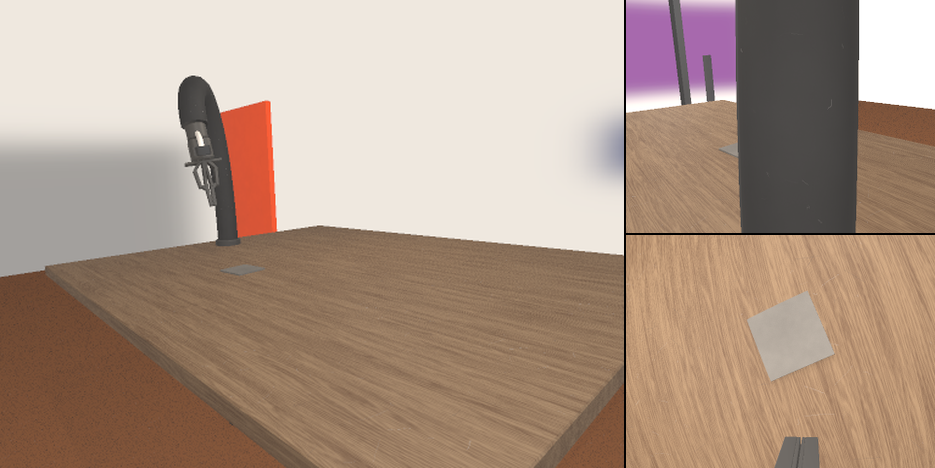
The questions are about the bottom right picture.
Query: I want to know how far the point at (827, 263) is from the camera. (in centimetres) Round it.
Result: 30
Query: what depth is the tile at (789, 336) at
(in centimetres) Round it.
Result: 31
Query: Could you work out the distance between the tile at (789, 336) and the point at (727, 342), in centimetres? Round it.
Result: 9
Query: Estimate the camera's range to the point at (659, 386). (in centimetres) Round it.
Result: 36
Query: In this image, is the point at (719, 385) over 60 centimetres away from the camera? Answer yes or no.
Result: No.
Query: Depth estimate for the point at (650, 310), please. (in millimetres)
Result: 377
